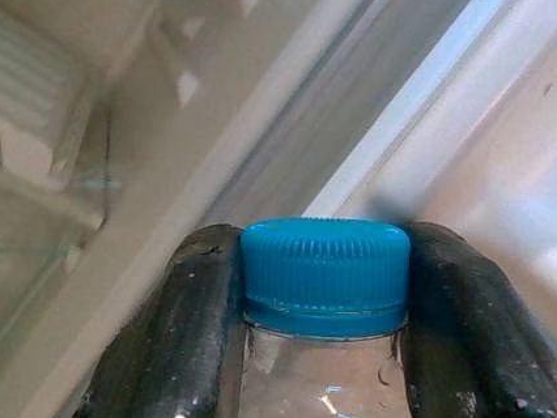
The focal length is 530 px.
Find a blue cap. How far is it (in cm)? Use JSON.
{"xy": [323, 278], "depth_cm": 8.2}
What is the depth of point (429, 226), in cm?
9.4
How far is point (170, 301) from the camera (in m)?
0.071
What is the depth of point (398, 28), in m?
0.184
